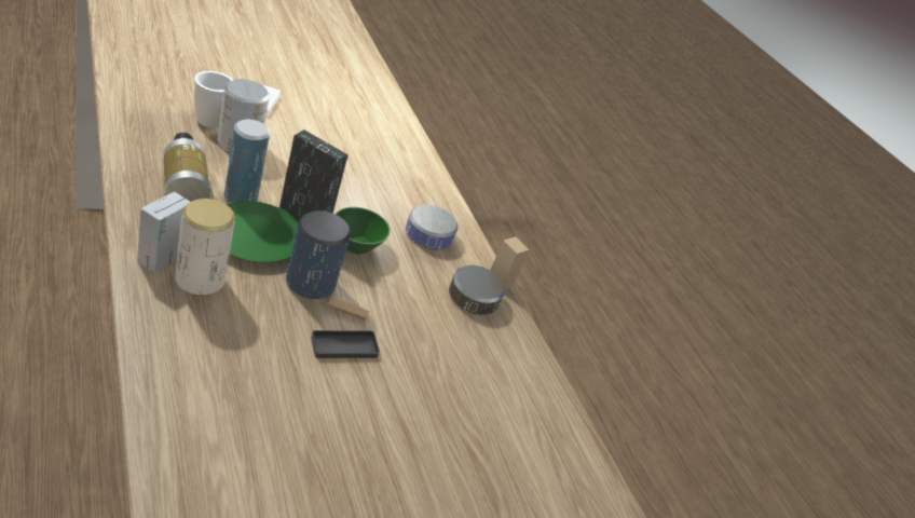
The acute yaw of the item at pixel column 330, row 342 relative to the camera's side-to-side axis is 17°.
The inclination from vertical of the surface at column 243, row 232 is 90°.
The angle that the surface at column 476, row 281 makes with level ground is 0°.
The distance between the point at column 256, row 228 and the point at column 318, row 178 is 5 inches.
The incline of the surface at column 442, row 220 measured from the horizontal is 0°.
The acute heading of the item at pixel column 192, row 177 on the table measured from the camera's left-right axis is 72°.
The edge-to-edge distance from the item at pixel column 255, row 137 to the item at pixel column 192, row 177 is 1 inch.
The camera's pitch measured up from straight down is 53°.
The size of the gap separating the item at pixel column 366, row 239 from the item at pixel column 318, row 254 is 2 inches.
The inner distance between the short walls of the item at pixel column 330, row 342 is 3 inches.
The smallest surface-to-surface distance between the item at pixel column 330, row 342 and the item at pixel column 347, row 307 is 1 inch.
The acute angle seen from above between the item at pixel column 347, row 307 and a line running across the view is 11°.
